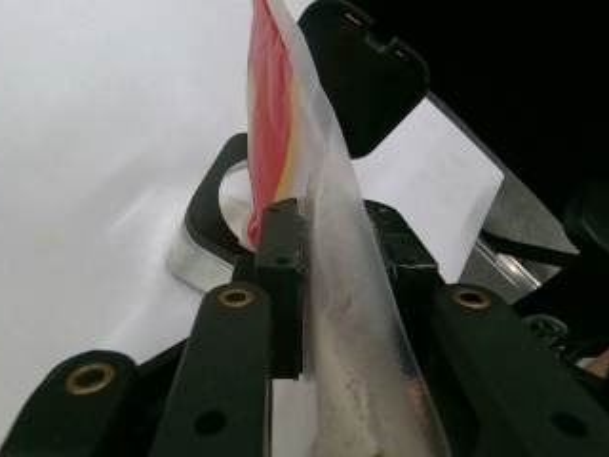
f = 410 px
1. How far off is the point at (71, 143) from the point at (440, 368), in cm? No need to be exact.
28 centimeters
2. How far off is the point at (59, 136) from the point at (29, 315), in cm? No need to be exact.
12 centimeters
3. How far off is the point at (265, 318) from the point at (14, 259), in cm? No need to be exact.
23 centimeters
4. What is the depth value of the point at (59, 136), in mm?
268 millimeters
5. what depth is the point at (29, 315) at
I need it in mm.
225 millimeters
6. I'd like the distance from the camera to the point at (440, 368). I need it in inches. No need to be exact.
3 inches
